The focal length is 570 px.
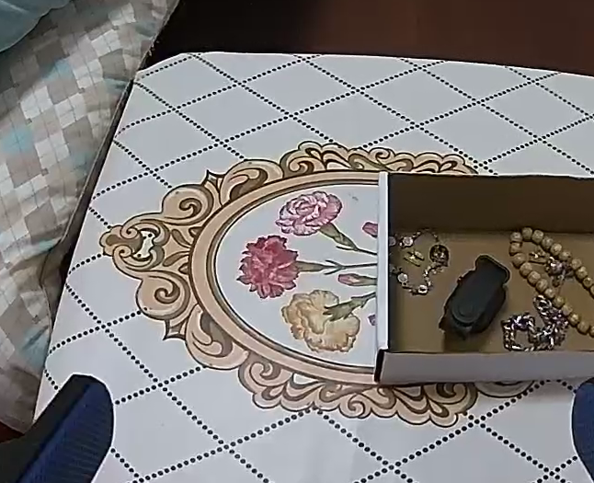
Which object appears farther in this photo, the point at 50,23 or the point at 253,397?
the point at 50,23

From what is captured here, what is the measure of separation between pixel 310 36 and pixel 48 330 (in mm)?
914

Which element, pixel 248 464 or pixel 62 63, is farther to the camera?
pixel 62 63

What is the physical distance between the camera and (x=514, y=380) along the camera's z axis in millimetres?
348

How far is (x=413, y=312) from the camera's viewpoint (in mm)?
383

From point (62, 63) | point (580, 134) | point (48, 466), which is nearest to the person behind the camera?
point (48, 466)

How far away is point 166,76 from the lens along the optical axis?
1.681 ft

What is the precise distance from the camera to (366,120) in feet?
1.531

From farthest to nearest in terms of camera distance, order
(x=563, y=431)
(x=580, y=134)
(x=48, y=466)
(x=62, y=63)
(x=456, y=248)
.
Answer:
(x=62, y=63), (x=580, y=134), (x=456, y=248), (x=563, y=431), (x=48, y=466)

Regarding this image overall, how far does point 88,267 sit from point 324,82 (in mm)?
257

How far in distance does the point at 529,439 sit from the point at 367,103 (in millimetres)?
303

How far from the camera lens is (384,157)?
0.448 metres

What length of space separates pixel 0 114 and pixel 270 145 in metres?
0.255

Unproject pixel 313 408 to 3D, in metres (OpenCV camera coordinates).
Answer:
(0.010, 0.110, 0.361)

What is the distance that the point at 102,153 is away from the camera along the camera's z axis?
50.3 centimetres

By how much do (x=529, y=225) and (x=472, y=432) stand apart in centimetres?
15.8

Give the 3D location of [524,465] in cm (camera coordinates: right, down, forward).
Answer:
(14.6, 14.8, 32.8)

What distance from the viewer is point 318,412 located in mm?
359

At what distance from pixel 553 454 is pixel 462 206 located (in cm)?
18.4

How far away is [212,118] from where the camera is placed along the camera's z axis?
48.2cm

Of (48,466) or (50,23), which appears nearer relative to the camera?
(48,466)

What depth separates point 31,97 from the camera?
18.65 inches

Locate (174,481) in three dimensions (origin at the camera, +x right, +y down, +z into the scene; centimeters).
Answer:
(-8.3, 15.8, 34.4)
